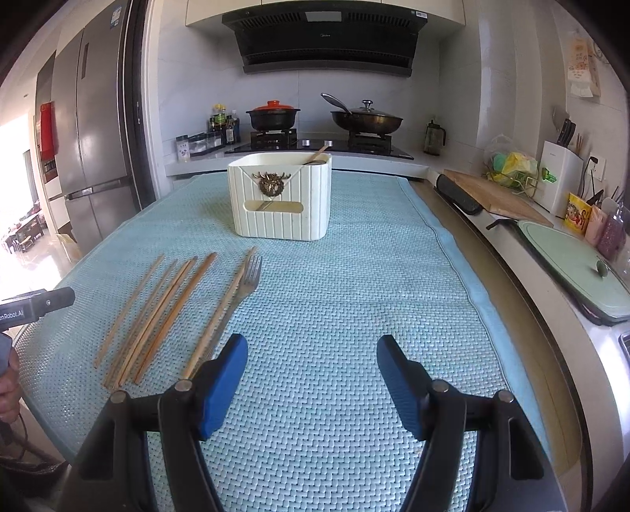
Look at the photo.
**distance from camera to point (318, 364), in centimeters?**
21.3 cm.

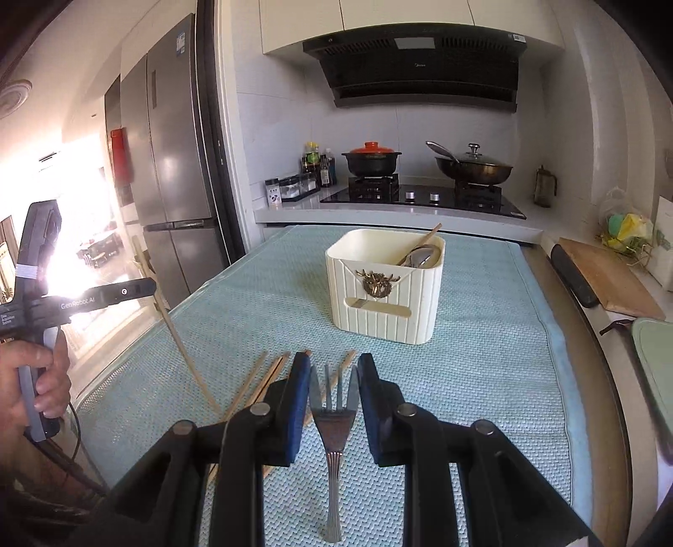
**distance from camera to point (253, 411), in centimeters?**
7.3 cm.

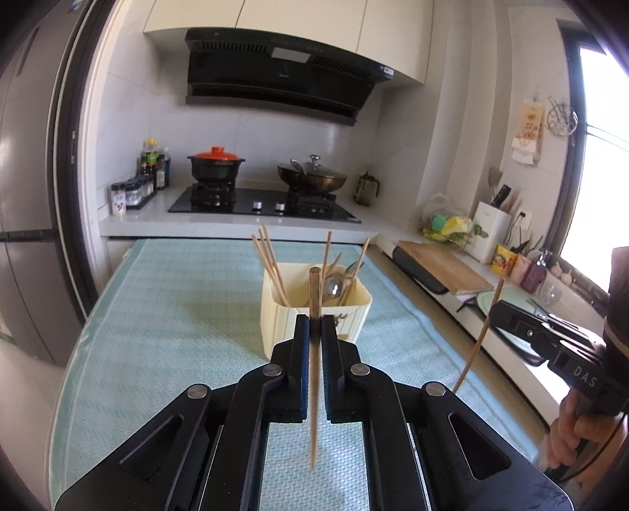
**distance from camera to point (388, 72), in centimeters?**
79.6 cm.

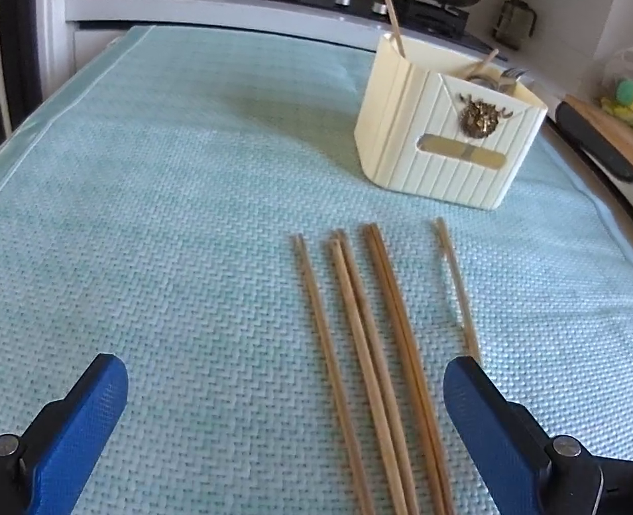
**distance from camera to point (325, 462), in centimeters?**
19.2 cm.

